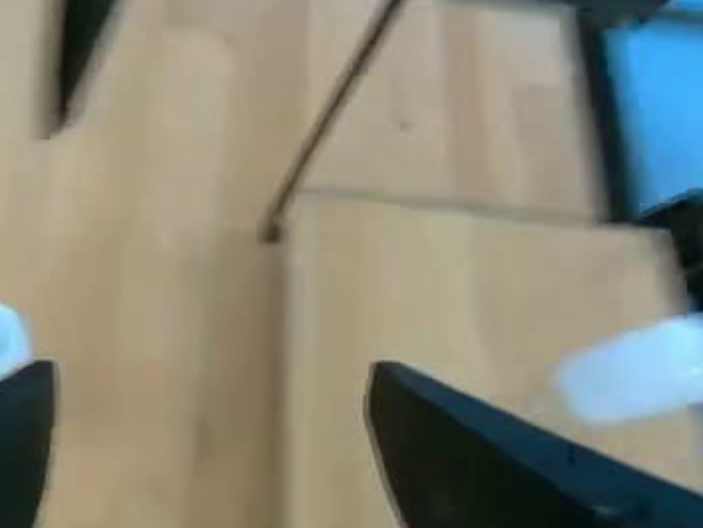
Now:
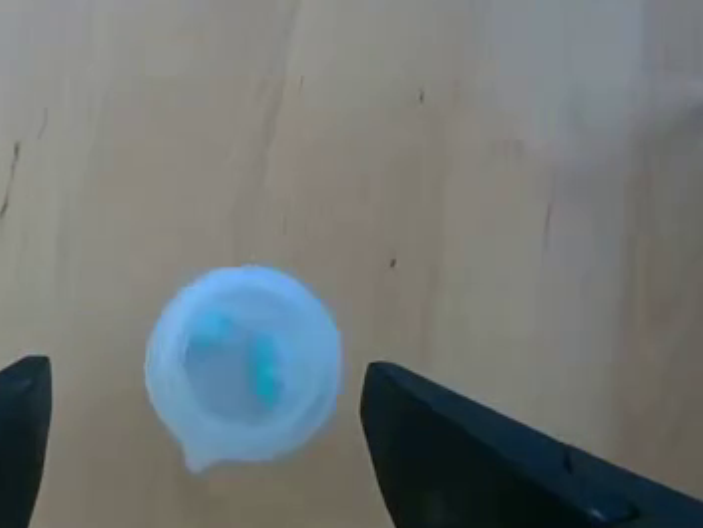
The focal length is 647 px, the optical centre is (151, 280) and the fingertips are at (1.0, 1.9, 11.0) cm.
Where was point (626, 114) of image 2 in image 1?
[209, 236]
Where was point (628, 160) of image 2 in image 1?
[209, 257]
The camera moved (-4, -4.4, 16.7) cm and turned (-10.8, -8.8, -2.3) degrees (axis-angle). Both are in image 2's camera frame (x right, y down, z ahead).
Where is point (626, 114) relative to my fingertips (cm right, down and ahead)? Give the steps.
Match in image 1: (209, 236)
Lens distortion: small
Without the rotation = (209, 236) rotated by (10.8, 8.8, 2.3) degrees = (320, 112)
Disparity in x = 320 − 626 = -306 px
Pixels from centre = 320 − 151 = 169 px
Depth = (focal length × move right − pixels from centre × move ahead) ÷ disparity = (647 × (-4) − 169 × 16.7) ÷ (-306) = (-2588 − 2822.3) ÷ (-306) = -5410.3 ÷ (-306) = 17.7 cm
Right of the camera ≈ 13.2 cm
Down from the camera ≈ -4.6 cm
Offset = (right, down, depth) − fingertips = (13.2, -4.6, 17.7) − (1.0, 1.9, 11.0) = (12.2, -6.5, 6.7) cm
Would the fingertips close on that exact spot? no
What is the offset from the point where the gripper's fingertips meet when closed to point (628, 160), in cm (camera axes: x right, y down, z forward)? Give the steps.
Match in image 1: (209, 257)
Lens distortion: small
Without the rotation = (209, 257) rotated by (10.8, 8.8, 2.3) degrees = (318, 135)
Disparity in x = 318 − 628 = -310 px
Pixels from centre = 318 − 151 = 167 px
Depth = (focal length × move right − pixels from centre × move ahead) ÷ disparity = (647 × (-4) − 167 × 16.7) ÷ (-310) = (-2588 − 2788.9) ÷ (-310) = -5376.9 ÷ (-310) = 17.3 cm
Right of the camera ≈ 12.9 cm
Down from the camera ≈ -3.3 cm
Offset = (right, down, depth) − fingertips = (12.9, -3.3, 17.3) − (1.0, 1.9, 11.0) = (11.9, -5.2, 6.3) cm
Would the fingertips close on that exact spot? no
